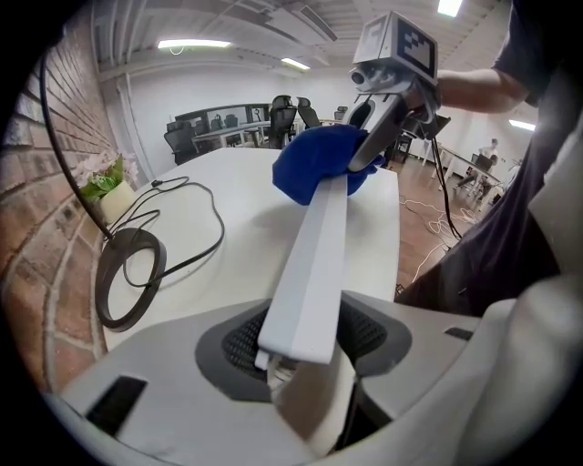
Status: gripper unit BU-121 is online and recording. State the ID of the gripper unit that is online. The gripper unit's ID is BU-121.
Could you work out the distance between point 227,206 and the point located at 314,264? 19.0 cm.
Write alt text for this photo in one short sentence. A fisheye view of a gripper holding a blue item above a white table in an office.
Please report the distance between the lens and the point located at 314,264. 9.1 cm.
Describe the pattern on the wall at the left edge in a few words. Reddish-brown bricks with mortar lines
Of point 336,273 and point 278,267, which sits deeper in the scene? Point 278,267.
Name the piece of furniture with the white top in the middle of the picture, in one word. Table
